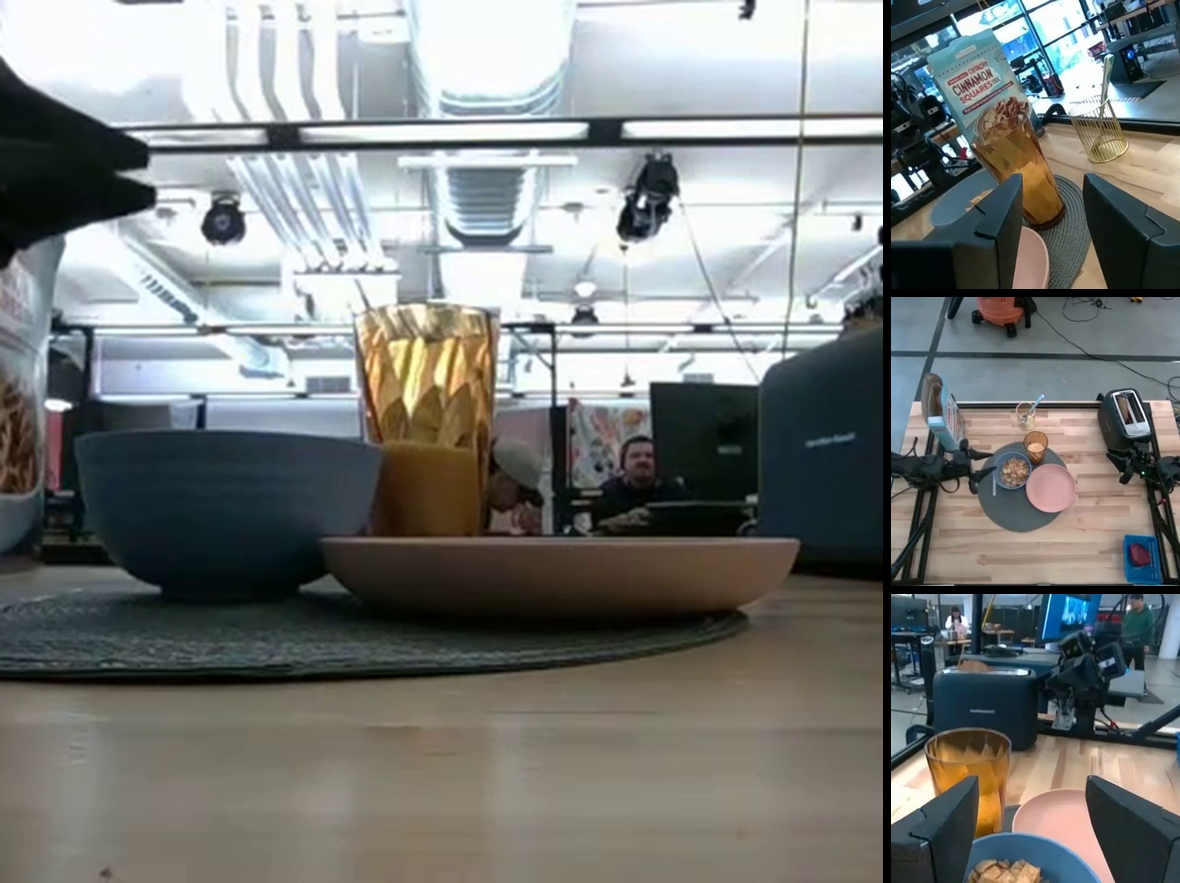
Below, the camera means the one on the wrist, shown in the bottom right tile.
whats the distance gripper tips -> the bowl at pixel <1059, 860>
0.187 m

